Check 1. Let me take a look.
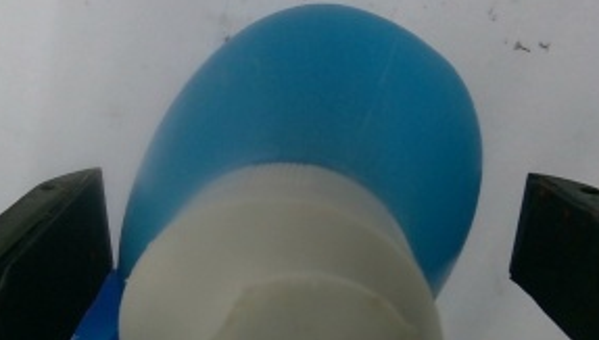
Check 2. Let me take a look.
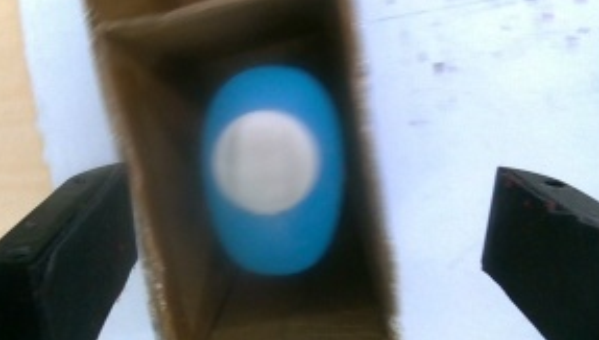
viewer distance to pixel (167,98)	24.9cm.
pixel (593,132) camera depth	32.5cm.
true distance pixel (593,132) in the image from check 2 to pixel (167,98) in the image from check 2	28.6cm.
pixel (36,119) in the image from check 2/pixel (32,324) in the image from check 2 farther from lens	Pixel (36,119) in the image from check 2.
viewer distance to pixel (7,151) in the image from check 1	23.0cm.
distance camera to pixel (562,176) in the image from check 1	23.3cm.
